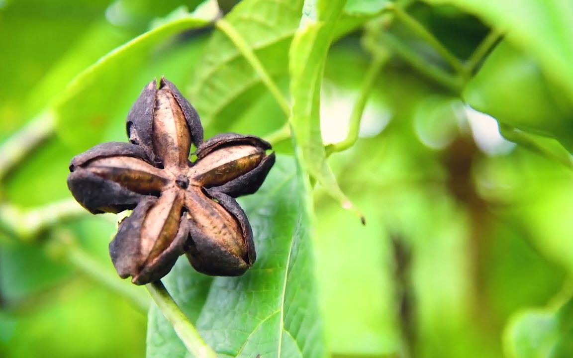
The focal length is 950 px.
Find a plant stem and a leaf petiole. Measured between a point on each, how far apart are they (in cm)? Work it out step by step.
Plant stem: pixel (359, 105), depth ≈ 23.3 cm
Leaf petiole: pixel (253, 63), depth ≈ 22.7 cm
Gap across the image ≈ 2.7 cm
Depth gap = 23.3 - 22.7 = 0.6 cm
Straight-line distance = √(gap across the image² + depth gap²) = √(2.7² + 0.6²) = 2.8 cm
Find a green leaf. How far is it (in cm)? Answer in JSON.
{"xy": [109, 84], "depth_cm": 24.4}
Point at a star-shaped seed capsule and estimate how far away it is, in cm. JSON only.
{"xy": [172, 189], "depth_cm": 19.3}
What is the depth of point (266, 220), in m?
0.209
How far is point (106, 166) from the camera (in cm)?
18.8
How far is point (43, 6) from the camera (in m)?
0.337
